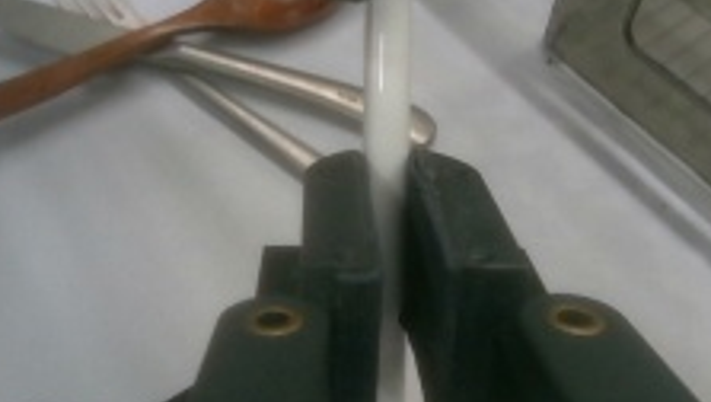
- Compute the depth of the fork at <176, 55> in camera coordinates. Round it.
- 27 cm
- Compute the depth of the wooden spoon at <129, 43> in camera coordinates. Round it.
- 27 cm
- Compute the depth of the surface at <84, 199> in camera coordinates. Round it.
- 25 cm
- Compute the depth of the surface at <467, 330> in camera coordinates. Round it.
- 7 cm
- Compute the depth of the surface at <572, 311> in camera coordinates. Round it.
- 7 cm
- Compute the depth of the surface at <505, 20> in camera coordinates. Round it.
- 29 cm
